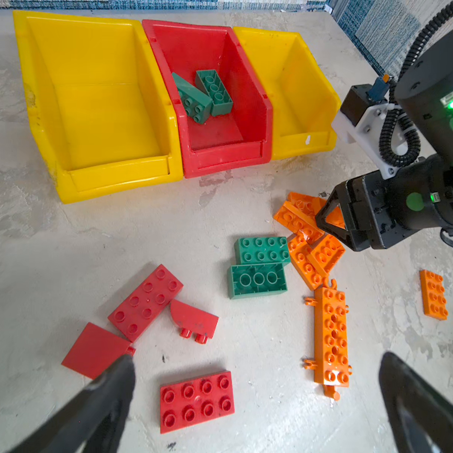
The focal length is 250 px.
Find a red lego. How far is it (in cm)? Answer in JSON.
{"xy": [161, 287], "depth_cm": 25.3}
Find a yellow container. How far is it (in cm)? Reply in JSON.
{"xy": [103, 121], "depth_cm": 31.8}
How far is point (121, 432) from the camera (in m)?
0.082
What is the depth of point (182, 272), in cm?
28.3
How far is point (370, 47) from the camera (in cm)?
66.2
